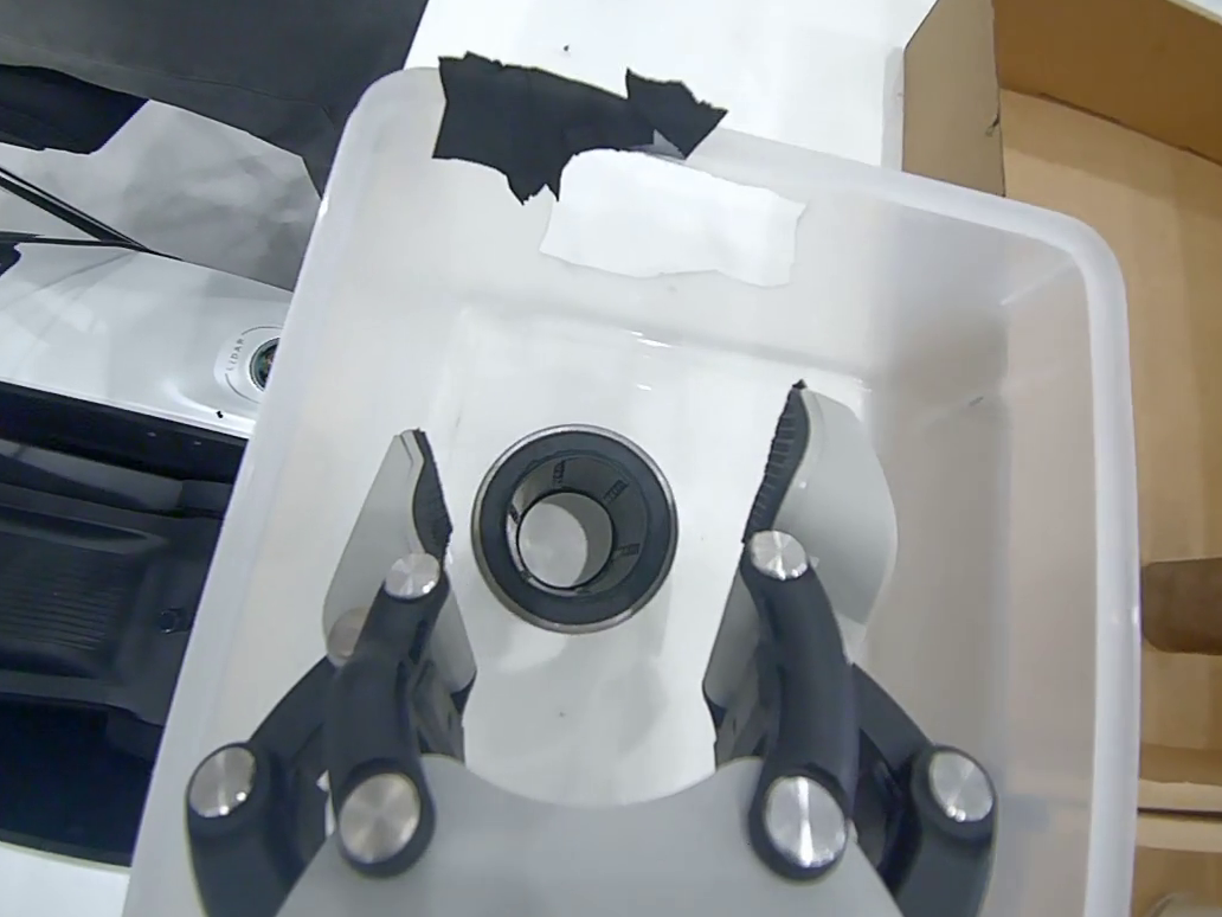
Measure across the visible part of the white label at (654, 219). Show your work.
Actual size ≈ 7.1 cm
Endpoints: (559, 200), (794, 247)
Size in pixels = √((794 − 559)² + (247 − 200)²) = 240 px
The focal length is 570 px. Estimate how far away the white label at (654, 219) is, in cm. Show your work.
Distance from the camera = focal length × actual size / size in pixels = 570 × 7.1 / 240 = 16.9 cm
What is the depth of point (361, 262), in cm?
13.9
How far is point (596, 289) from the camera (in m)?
0.211
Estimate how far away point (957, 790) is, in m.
0.066
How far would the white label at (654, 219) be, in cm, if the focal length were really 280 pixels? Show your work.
Distance from the camera = focal length × actual size / size in pixels = 280 × 7.1 / 240 = 8.3 cm
